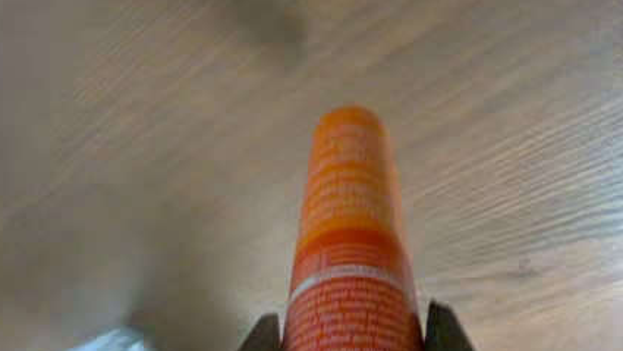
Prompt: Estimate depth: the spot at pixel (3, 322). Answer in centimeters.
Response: Maybe 38.1 cm.

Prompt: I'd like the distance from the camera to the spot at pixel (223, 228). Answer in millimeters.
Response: About 282 mm from the camera.

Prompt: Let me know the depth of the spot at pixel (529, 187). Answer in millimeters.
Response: 222 mm, roughly.

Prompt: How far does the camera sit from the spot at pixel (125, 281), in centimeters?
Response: 32.3 cm.

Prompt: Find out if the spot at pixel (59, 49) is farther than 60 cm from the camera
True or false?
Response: false

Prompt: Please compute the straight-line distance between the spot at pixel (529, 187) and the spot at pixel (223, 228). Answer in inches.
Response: Around 6.6 in.

